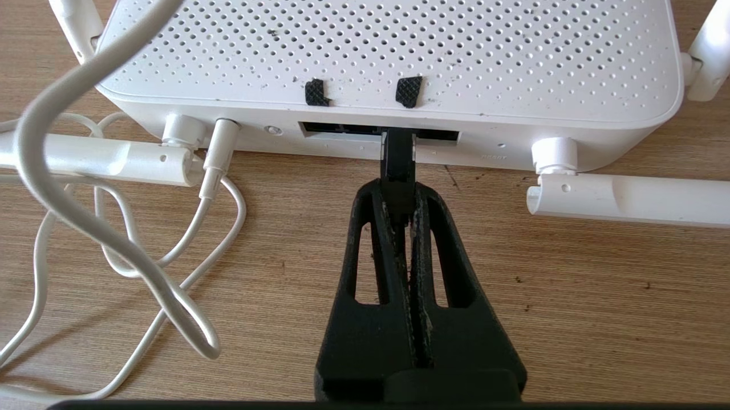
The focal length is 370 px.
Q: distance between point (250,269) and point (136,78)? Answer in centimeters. 8
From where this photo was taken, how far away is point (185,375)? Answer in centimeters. 14
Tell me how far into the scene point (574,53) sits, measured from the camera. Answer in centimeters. 12
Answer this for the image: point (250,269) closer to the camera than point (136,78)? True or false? false
